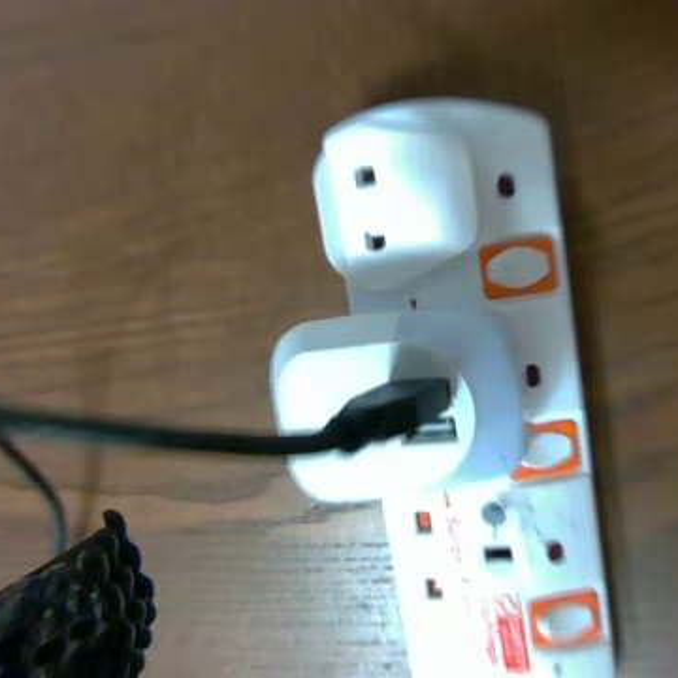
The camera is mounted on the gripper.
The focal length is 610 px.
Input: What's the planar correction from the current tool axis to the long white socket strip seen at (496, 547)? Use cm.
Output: 2.1 cm right and 6.3 cm down
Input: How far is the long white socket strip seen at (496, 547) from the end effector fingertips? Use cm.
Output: 9.7 cm
